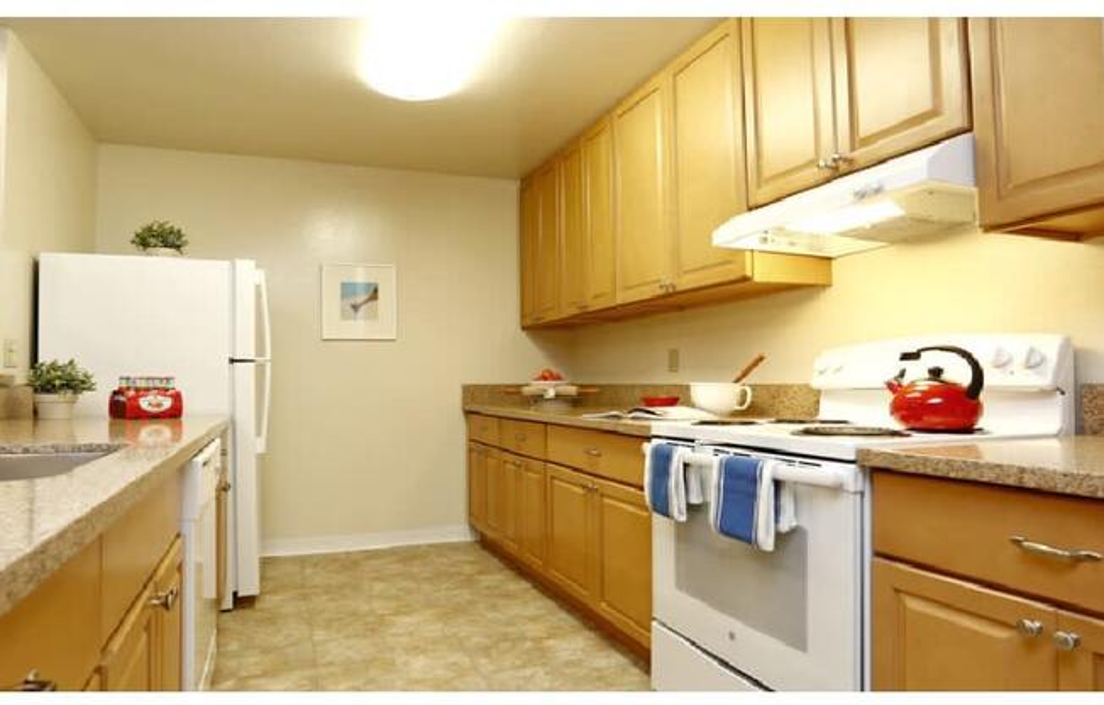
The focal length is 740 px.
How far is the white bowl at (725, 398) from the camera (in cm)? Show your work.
Opposite edges: (690, 398), (753, 398)
Actual size ≈ 23.6 cm
Size in the image = 753 − 690 = 63 px
Depth = focal length × actual size / size in the image = 740 × 23.6 / 63 = 277.2 cm
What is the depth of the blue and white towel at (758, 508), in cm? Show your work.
Opposite edges: (757, 456), (758, 549)
Actual size ≈ 21.8 cm
Size in the image = √((758 − 757)² + (549 − 456)²) = 93 px
Depth = focal length × actual size / size in the image = 740 × 21.8 / 93 = 173.5 cm
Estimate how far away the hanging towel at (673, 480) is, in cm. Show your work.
Opposite edges: (673, 440), (674, 521)
Actual size ≈ 22.5 cm
Size in the image = √((674 − 673)² + (521 − 440)²) = 81 px
Depth = focal length × actual size / size in the image = 740 × 22.5 / 81 = 205.6 cm
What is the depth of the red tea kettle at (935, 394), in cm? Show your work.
Opposite edges: (885, 387), (984, 387)
Actual size ≈ 23.5 cm
Size in the image = 984 − 885 = 99 px
Depth = focal length × actual size / size in the image = 740 × 23.5 / 99 = 175.7 cm
